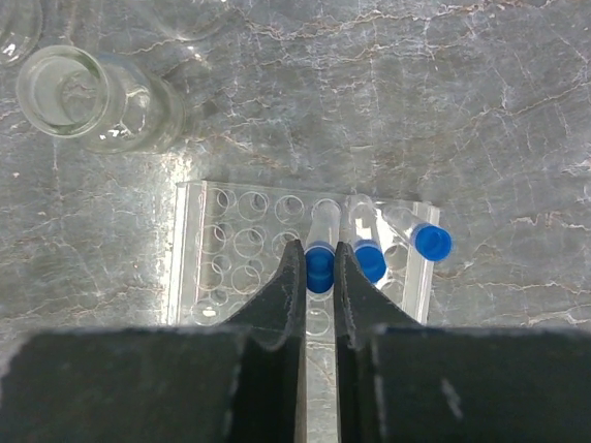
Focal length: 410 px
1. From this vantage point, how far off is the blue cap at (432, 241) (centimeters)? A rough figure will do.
approx. 15 centimetres
